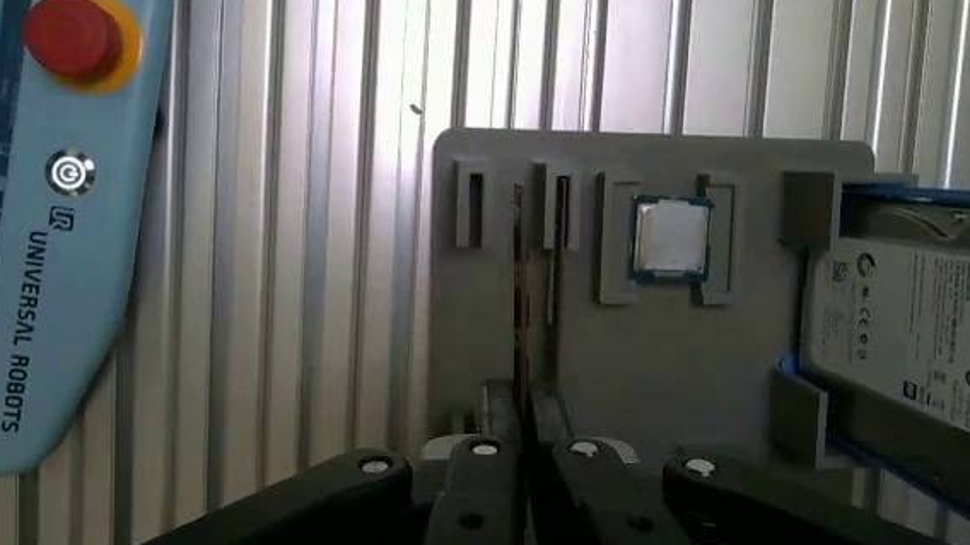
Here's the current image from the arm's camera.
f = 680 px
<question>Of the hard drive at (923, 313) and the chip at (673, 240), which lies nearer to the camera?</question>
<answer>the hard drive</answer>
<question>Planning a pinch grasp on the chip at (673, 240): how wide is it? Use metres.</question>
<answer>0.033 m</answer>
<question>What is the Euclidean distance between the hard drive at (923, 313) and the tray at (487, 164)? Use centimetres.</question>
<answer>16.9 cm</answer>
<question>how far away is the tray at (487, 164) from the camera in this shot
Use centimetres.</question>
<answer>27.4 cm</answer>
